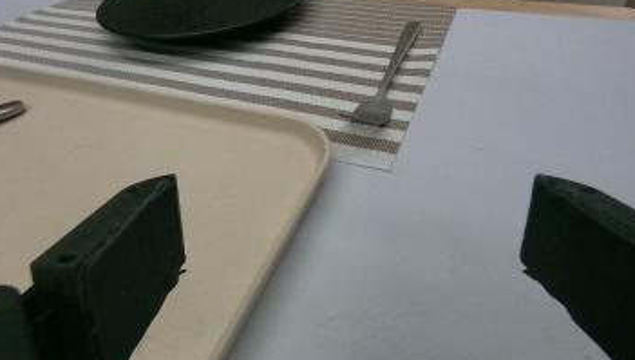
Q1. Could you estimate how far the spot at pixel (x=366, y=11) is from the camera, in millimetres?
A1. 382 mm

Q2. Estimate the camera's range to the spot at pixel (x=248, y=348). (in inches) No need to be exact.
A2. 6 in

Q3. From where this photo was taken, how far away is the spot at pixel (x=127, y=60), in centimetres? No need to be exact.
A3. 33 cm

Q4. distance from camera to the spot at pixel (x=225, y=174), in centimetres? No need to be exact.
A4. 22 cm

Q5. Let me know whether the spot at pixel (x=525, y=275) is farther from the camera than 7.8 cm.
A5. yes

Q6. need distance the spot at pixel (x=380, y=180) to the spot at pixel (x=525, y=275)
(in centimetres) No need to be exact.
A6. 8 cm

